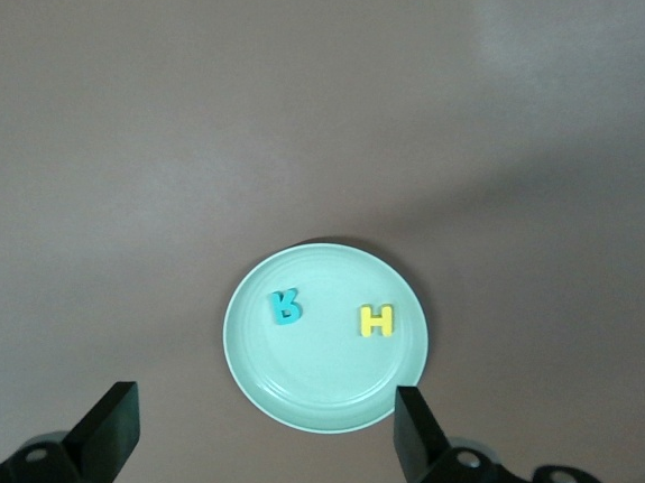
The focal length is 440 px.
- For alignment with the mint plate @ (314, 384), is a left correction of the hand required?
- no
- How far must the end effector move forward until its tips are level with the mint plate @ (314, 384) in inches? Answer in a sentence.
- The approach depth from the fingertips to the mint plate @ (314, 384) is about 11.2 inches.
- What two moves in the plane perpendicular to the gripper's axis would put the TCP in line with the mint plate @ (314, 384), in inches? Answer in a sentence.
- To center the mint plate @ (314, 384) on the tool axis, the gripper moves 1.2 inches right and 4.4 inches down.
